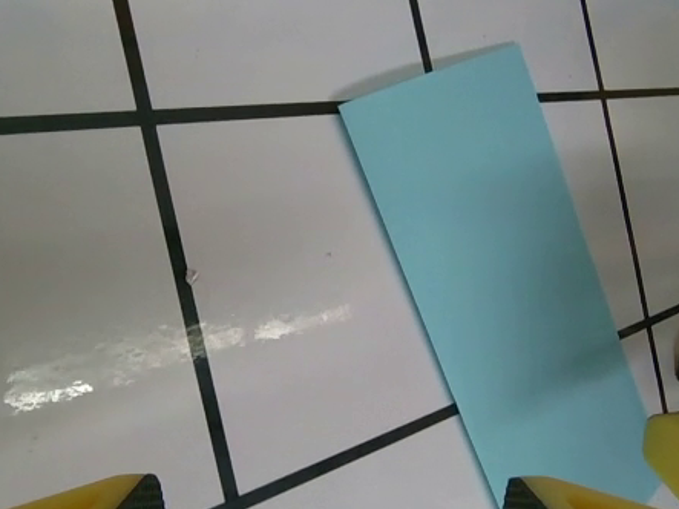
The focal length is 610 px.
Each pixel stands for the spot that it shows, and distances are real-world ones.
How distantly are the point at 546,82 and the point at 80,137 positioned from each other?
0.180 m

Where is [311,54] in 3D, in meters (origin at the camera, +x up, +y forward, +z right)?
(0.059, 0.181, -0.008)

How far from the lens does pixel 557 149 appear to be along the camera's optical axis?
0.792ft

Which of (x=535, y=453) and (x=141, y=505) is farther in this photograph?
(x=535, y=453)

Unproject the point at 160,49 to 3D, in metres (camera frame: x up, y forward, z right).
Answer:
(0.052, 0.155, -0.046)

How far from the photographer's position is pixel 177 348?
0.147 meters

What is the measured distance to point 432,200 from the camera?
0.659ft

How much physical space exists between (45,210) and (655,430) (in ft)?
0.614

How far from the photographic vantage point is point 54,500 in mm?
78

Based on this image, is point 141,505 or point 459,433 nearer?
point 141,505

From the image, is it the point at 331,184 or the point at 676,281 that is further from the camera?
the point at 676,281

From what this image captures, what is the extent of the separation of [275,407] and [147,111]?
83 mm

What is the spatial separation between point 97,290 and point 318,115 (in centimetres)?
8.1

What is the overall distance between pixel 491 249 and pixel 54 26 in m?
0.149

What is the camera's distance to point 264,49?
0.172m

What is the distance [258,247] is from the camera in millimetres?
163

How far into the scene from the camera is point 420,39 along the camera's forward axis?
207mm

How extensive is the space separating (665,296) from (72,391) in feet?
0.823

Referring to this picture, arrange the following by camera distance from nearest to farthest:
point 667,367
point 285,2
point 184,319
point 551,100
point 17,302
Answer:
point 17,302 → point 184,319 → point 285,2 → point 551,100 → point 667,367

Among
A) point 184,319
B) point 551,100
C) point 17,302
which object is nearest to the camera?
point 17,302

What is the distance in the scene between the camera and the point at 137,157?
0.148 meters

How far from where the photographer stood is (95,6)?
0.483 feet

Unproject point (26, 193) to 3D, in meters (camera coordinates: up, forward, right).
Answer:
(0.013, 0.133, -0.069)
